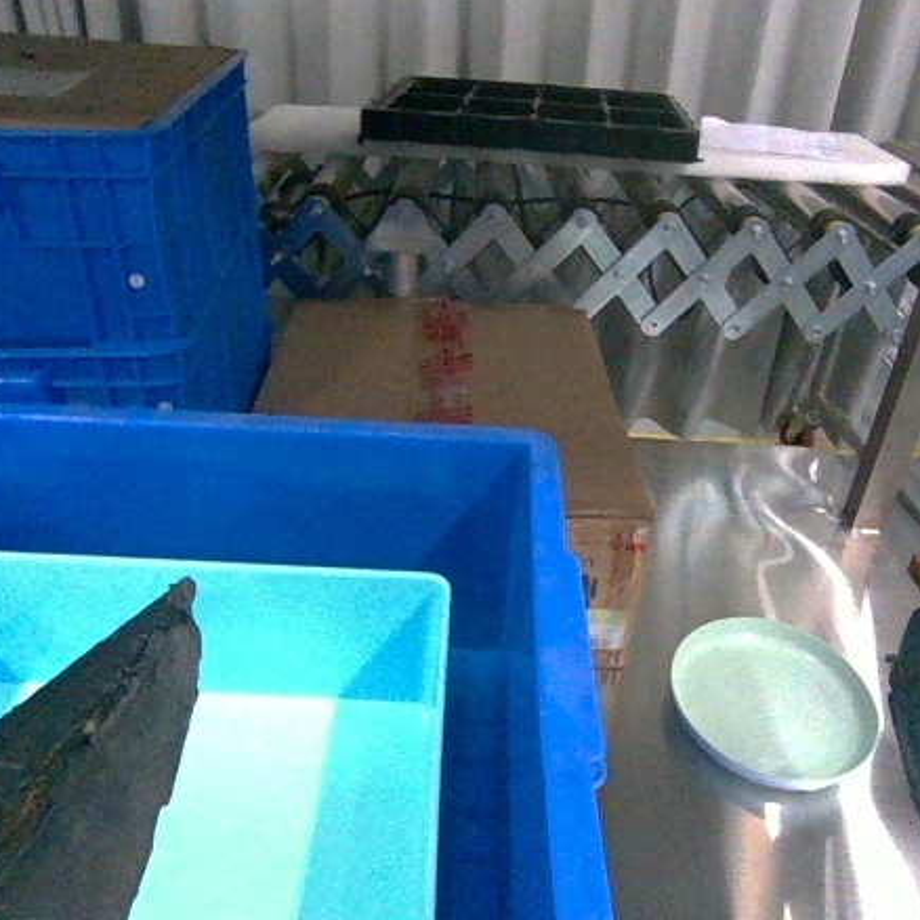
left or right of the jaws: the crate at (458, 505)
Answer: Easy: left.
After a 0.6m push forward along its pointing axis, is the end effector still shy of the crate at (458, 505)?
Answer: no
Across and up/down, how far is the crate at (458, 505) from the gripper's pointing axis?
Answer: You'd move 0.021m left and 0.234m down.
